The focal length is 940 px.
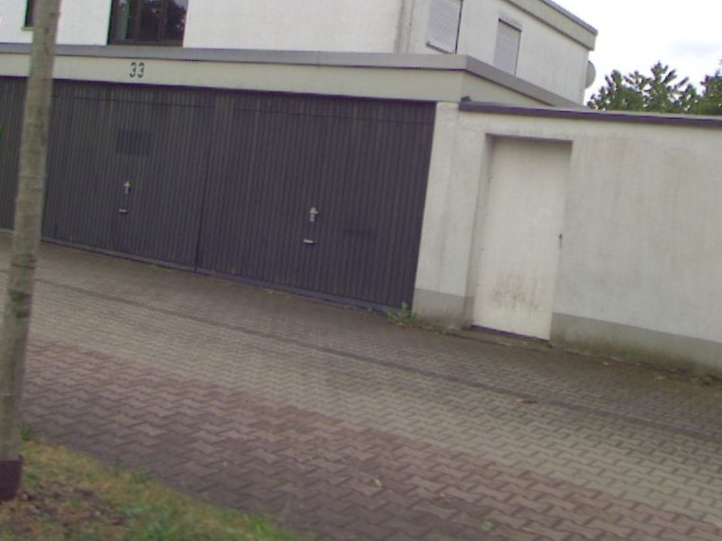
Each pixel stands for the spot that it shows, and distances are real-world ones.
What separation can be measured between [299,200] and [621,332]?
13.6 feet

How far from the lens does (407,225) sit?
34.1 feet

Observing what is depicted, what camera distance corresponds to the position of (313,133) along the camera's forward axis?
1114 centimetres

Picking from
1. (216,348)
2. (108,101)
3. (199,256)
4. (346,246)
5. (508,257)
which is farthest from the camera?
(108,101)

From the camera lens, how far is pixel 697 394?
25.6 feet

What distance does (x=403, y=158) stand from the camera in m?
10.5

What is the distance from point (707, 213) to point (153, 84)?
734 cm

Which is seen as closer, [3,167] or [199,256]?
[199,256]

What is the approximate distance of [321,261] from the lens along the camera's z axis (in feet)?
36.2

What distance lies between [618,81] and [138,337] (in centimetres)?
4045

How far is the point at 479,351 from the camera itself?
8.78 metres

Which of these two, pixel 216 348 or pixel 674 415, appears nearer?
pixel 674 415

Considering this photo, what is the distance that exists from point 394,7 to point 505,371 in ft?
36.8

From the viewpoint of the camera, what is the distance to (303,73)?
36.4 ft

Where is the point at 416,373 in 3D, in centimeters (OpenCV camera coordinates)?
(44, 77, 741)

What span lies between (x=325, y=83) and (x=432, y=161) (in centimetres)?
176

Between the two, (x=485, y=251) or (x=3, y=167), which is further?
(x=3, y=167)

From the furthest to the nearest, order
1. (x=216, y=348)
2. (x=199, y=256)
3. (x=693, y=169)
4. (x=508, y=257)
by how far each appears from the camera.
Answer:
1. (x=199, y=256)
2. (x=508, y=257)
3. (x=693, y=169)
4. (x=216, y=348)

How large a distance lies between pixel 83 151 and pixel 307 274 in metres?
4.33

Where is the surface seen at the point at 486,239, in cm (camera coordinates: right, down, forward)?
(135, -32, 1008)

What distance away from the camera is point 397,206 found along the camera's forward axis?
1047 cm

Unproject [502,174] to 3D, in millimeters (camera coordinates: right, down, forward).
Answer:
(1506, -1000, 9990)

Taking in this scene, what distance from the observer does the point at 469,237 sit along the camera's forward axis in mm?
9950
